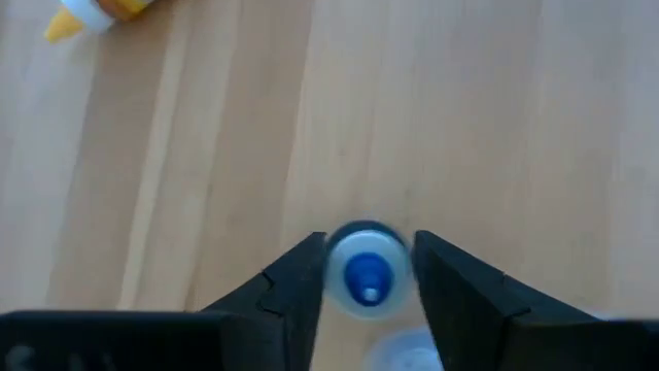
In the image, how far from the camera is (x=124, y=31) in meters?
0.223

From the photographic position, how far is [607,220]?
187mm

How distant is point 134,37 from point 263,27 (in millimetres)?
89

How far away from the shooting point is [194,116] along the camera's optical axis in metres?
0.213

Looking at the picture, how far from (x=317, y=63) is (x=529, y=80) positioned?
12.9cm

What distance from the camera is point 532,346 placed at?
0.165 feet

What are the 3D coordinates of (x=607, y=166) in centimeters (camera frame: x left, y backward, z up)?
(-15.8, -19.0, 1.3)

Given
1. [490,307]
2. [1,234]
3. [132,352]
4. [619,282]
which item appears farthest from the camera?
[1,234]

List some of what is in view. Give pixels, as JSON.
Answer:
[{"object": "blue cap", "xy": [362, 273]}]

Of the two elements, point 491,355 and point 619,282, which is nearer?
point 491,355

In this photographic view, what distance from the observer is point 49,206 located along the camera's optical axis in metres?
0.216

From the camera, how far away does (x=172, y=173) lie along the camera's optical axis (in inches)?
8.30

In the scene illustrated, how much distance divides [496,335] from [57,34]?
27.8 centimetres

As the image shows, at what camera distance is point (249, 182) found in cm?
20.6

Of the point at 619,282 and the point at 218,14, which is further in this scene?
the point at 218,14

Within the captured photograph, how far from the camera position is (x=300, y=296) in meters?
0.066

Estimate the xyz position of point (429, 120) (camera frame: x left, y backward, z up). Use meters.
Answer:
(-0.059, -0.201, 0.041)

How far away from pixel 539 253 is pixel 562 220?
2.3 cm
